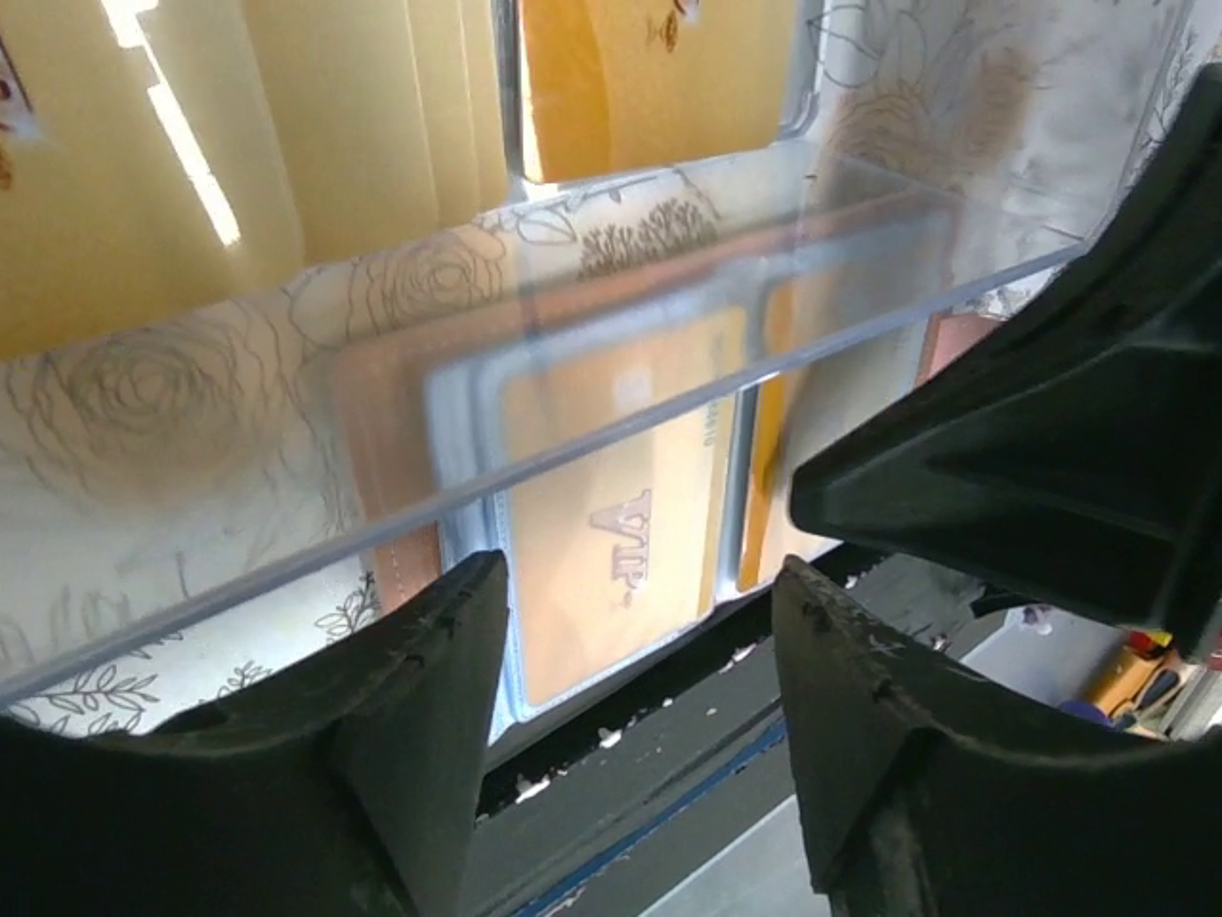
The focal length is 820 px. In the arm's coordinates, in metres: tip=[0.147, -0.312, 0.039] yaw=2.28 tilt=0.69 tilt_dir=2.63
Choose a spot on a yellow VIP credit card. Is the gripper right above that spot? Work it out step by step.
Yellow VIP credit card: pixel (617, 516)
Spot straight below the gripper: (558, 501)
Gap right in the picture ≈ 0.014 m
Gap up in the picture ≈ -0.010 m
Picture right, in the arm's axes = (cos(yaw), sin(yaw)) = (cos(2.28), sin(2.28)) = (-0.651, 0.759)
Picture up, in the arm's axes = (-sin(yaw), cos(yaw)) = (-0.759, -0.651)
Move = gap right × picture right + gap up × picture up = 0.014 × (-0.651, 0.759) + (-0.010) × (-0.759, -0.651) = (-0.002, 0.017) m
Target = tip + move = (0.147, -0.312) + (-0.002, 0.017) = (0.145, -0.295) m
Length of the move = √((-0.002)² + 0.017²) = 0.017 m
Lined up (within 0.02 m)? 0.017 < 0.02, so yes
